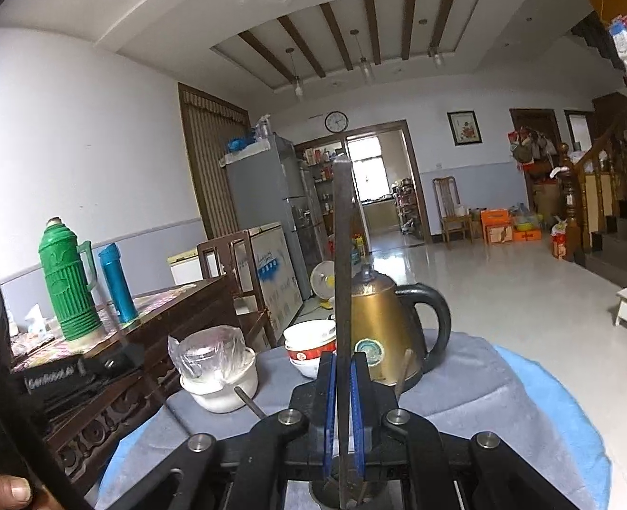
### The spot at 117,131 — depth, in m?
The camera sees the spot at 117,131 at a depth of 1.630 m.

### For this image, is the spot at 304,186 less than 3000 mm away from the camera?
nope

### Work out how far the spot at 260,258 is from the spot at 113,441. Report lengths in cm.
The spot at 260,258 and the spot at 113,441 sit about 180.2 cm from each other.

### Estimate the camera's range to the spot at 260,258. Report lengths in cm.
Measured from the camera, the spot at 260,258 is 220.1 cm away.

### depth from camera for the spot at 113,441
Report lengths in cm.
The depth of the spot at 113,441 is 43.9 cm.

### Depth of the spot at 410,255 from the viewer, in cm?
Along the camera's viewing axis, the spot at 410,255 is 392.3 cm out.

